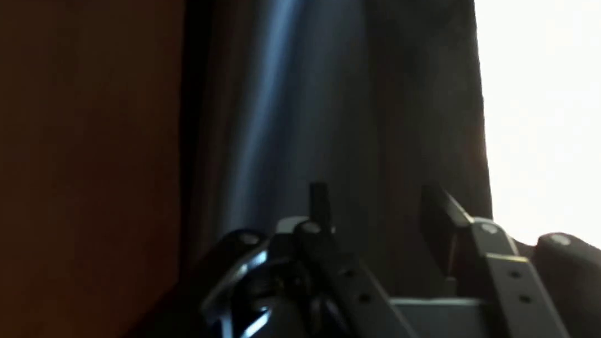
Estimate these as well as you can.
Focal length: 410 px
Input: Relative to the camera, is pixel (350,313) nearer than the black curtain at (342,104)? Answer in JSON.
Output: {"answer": true}
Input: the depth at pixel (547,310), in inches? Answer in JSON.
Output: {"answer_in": 3.3}
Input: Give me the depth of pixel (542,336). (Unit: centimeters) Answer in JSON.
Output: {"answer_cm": 7.5}
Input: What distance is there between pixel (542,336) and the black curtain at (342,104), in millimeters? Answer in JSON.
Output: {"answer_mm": 163}
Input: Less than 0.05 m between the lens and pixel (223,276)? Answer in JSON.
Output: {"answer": false}
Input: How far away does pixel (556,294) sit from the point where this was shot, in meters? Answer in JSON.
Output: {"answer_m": 0.117}
